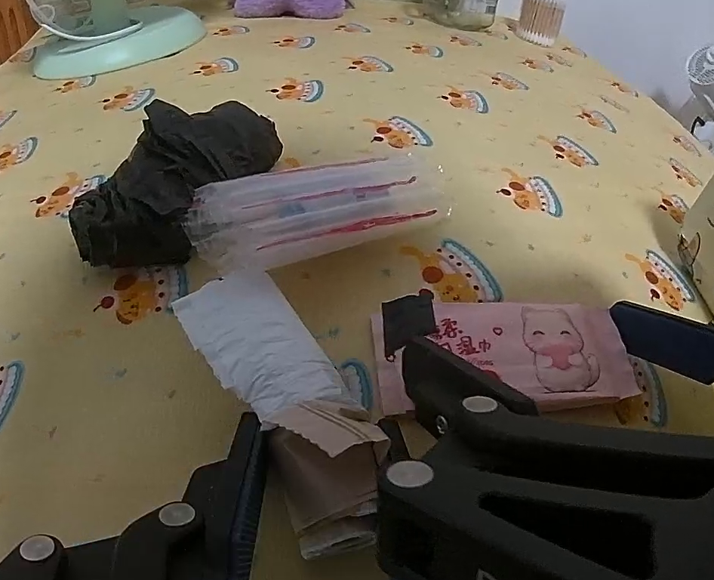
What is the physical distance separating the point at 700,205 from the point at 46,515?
29.1cm

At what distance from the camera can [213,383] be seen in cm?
13.5

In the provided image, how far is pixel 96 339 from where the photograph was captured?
0.14 metres

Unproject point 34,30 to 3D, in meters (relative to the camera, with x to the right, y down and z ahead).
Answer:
(-0.405, -0.346, 0.424)

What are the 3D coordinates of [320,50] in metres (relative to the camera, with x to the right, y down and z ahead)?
(-0.027, -0.200, 0.351)

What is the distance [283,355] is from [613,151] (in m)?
0.29

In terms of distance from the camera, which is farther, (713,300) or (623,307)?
(713,300)

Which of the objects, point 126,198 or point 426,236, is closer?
point 126,198

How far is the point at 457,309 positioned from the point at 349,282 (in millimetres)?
41

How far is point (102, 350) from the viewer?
137mm

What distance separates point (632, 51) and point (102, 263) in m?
0.83

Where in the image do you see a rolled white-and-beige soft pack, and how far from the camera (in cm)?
(263, 348), 12.1 cm

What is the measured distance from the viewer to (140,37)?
32.3 centimetres

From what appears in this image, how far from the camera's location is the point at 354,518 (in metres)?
0.10

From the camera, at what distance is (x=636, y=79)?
65.7 centimetres

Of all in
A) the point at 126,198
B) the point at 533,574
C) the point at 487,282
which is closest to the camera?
the point at 533,574

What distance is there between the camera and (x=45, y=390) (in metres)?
0.12

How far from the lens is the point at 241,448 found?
0.09 m
